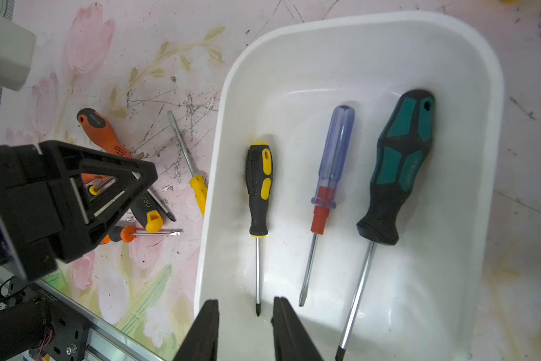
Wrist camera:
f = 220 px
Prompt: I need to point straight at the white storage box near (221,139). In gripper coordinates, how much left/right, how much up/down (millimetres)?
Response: 18 millimetres left, 43 millimetres up

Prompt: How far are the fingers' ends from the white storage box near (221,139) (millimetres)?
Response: 116 millimetres

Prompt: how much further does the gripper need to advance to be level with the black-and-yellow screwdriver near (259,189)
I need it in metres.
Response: 0.116 metres

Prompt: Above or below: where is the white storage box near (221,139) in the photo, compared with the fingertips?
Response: above

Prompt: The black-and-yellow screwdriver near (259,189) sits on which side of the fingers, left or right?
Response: right

